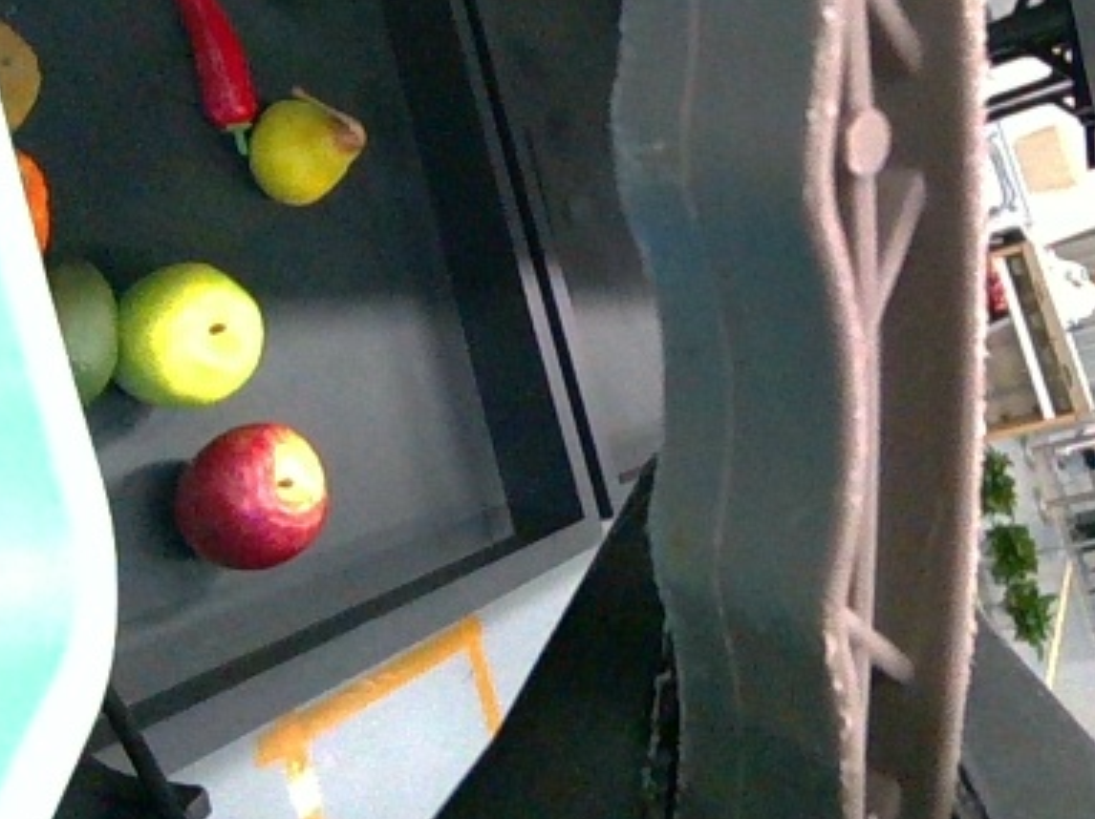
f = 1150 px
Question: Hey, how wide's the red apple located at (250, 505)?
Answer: 0.081 metres

